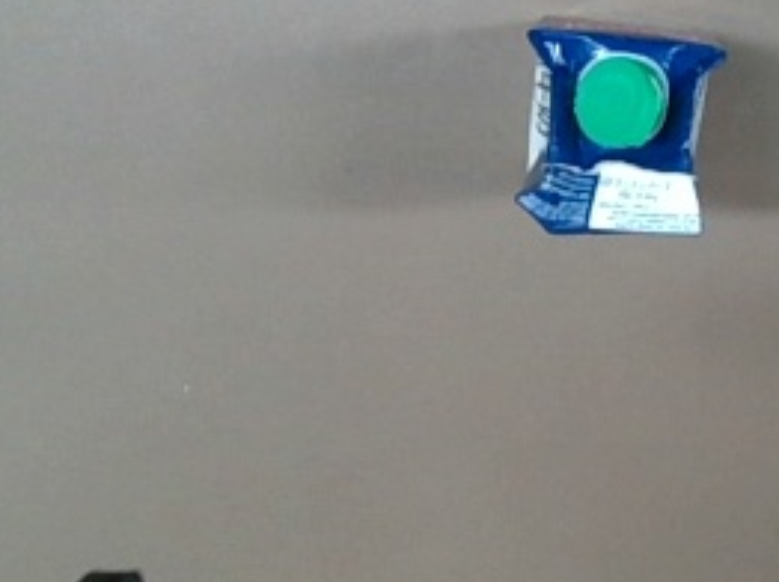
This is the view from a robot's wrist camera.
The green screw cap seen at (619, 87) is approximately 3 cm in width.
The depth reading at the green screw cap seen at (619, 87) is 39 cm.
